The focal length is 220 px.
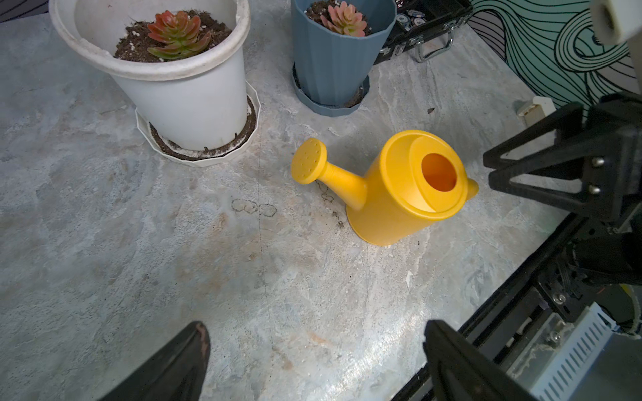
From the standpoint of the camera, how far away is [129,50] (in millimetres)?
252

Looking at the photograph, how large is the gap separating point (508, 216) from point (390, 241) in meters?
0.235

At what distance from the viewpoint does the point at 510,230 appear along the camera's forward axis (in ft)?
1.193

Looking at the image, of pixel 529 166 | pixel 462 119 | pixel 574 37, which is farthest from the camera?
pixel 574 37

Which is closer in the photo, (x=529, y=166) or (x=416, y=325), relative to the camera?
(x=529, y=166)

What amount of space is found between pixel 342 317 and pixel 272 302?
89mm

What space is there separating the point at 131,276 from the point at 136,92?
0.620 feet

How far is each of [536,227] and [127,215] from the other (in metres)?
0.611

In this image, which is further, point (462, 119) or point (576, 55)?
point (576, 55)

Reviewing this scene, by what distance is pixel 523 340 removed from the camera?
0.307 metres

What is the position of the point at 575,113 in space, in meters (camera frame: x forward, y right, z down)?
(0.198, 0.229, -0.075)

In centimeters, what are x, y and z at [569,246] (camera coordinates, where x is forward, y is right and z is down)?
(35.2, 39.7, 6.2)

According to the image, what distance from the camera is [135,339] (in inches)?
9.49

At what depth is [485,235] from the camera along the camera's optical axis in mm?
353

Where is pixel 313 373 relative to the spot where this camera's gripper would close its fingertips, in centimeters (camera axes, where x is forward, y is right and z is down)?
(16.1, -0.4, 13.1)

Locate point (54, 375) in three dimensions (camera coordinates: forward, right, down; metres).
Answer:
(0.221, -0.260, 0.158)

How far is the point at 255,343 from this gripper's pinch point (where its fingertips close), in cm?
20.2

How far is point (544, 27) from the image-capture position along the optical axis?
0.494m

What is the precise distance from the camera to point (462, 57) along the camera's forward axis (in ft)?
1.628

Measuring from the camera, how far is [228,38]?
207 mm

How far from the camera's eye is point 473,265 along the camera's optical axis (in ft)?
1.091

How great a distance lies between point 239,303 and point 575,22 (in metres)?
0.796

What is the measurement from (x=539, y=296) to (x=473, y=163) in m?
0.213

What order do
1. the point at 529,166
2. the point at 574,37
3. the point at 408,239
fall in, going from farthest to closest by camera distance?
the point at 574,37, the point at 408,239, the point at 529,166

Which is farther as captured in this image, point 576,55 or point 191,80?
point 576,55

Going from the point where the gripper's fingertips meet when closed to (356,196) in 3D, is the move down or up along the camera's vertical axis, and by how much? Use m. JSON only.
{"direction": "up", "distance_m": 0.058}

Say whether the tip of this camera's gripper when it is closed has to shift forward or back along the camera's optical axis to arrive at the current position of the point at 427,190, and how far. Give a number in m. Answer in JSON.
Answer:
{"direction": "forward", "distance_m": 0.112}
